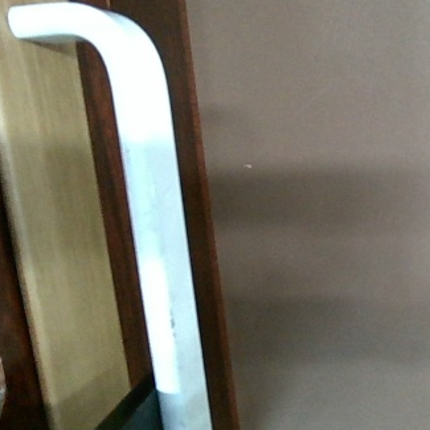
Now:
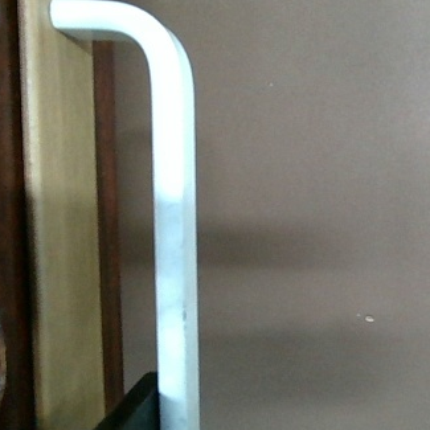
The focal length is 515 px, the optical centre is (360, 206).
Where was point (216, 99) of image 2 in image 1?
[415, 54]
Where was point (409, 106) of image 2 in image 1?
out of view
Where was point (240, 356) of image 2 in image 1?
out of view
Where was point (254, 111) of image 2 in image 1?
out of view
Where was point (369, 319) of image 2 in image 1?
out of view
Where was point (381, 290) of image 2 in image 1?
out of view
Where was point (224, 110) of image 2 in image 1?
[424, 65]
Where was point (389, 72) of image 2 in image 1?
out of view
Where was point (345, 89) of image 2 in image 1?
out of view
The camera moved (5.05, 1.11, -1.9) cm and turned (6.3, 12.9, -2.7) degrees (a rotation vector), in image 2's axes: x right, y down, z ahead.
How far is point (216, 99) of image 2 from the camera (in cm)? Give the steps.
Match in image 1: (415, 54)
Lens distortion: small
Corrected for the turn = (415, 54) rotated by (-6.3, -12.9, 2.7) degrees = (304, 114)
Shift in x = 304 - 216 = 88 px
Pixels from centre = 304 - 360 = -56 px
Depth = (focal length × move right - pixels from centre × move ahead) / shift = (515 × 5.05 - (-56) × (-1.9)) / 88 = (2600.75 - 106.4) / 88 = 2494.35 / 88 = 28.3 cm
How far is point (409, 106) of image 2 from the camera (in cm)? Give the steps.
Match in image 1: out of view, so can't triangulate
Estimated depth ≈ 27.7 cm
